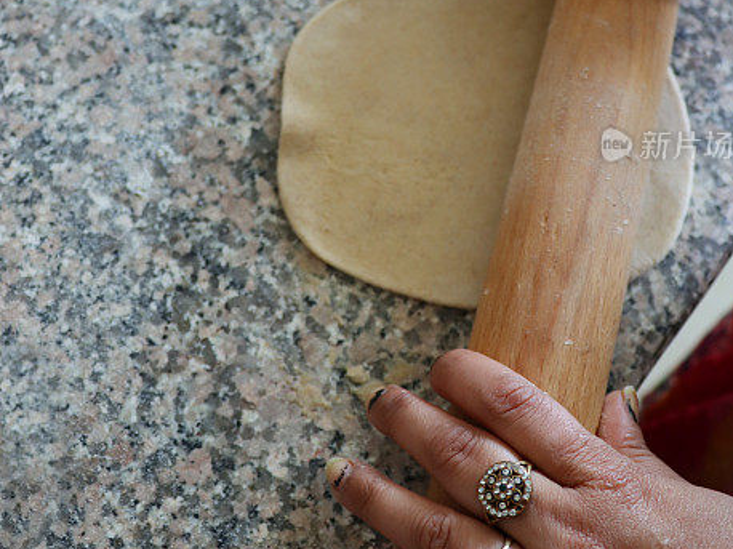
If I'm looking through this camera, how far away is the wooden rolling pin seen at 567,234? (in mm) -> 494 mm
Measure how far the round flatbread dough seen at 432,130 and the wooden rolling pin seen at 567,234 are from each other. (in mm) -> 85 mm
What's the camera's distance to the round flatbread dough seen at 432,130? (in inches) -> 21.9 in
